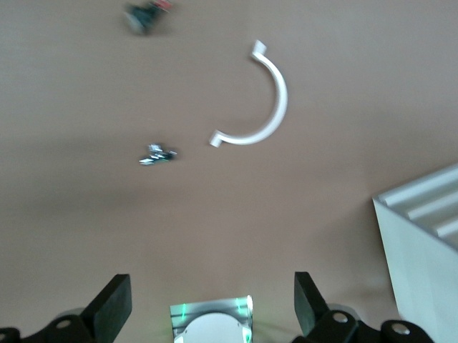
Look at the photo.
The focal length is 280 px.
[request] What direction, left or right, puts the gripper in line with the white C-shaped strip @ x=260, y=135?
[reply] Right.
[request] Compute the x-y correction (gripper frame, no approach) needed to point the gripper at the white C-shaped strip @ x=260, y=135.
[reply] Right 6.3 cm, up 10.3 cm.
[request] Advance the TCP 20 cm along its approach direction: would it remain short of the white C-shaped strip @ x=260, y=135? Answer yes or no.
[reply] Yes.
